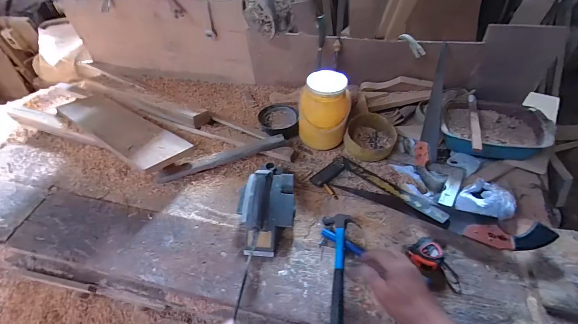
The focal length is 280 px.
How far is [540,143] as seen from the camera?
805mm

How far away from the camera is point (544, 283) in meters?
0.63

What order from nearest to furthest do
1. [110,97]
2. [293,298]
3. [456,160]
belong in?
[293,298], [456,160], [110,97]

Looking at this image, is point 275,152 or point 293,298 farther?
point 275,152

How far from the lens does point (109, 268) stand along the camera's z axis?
72.7 cm

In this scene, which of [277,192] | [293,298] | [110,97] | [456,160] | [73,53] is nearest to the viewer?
[293,298]

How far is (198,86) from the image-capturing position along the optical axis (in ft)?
4.14

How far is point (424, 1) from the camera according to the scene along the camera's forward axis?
5.167 feet

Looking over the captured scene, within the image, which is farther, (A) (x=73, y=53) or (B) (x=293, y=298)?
(A) (x=73, y=53)

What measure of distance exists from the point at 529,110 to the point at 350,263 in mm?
759

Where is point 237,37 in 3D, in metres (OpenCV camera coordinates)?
(-0.198, -0.477, 1.073)

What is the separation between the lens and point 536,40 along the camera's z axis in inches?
38.67

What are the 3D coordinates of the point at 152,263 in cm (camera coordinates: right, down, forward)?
(-34.8, 26.1, 71.6)

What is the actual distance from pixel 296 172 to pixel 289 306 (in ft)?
1.32

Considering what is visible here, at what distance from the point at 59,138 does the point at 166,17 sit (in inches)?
24.52

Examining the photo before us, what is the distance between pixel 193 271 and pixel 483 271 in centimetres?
70.2

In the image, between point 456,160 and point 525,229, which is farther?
point 456,160

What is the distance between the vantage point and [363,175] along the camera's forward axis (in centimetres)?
87.4

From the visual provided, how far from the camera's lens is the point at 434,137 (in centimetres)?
85.8

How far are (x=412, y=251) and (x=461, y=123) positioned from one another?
47.4cm

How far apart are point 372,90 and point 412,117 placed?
172 millimetres

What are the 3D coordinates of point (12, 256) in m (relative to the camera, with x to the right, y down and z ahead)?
(-1.006, 0.346, 1.019)

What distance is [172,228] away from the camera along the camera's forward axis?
0.78 meters
